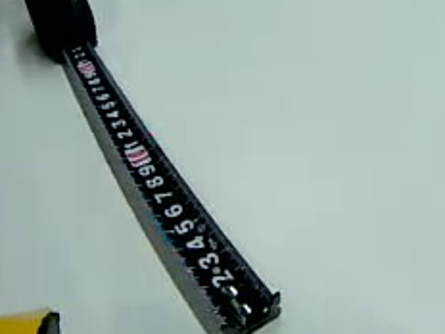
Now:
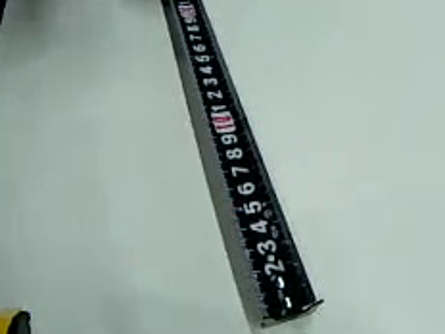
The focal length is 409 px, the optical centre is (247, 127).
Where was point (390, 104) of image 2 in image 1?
[301, 96]
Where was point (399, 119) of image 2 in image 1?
[314, 107]
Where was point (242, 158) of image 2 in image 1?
[163, 184]
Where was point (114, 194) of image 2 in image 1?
[50, 253]
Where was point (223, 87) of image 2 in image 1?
[132, 125]
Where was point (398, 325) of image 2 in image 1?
[372, 301]
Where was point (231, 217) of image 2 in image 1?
[164, 241]
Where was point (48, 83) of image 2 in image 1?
out of view
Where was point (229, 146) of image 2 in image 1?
[148, 177]
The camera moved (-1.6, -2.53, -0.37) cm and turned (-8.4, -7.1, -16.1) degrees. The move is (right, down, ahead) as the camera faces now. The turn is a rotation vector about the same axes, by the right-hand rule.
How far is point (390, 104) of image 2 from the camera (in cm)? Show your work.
Match in image 1: (301, 96)
Lens distortion: too large to triangulate
Estimated depth: about 23.5 cm
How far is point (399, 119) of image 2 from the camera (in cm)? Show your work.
Match in image 1: (314, 107)
Lens distortion: too large to triangulate
Estimated depth: about 22.8 cm
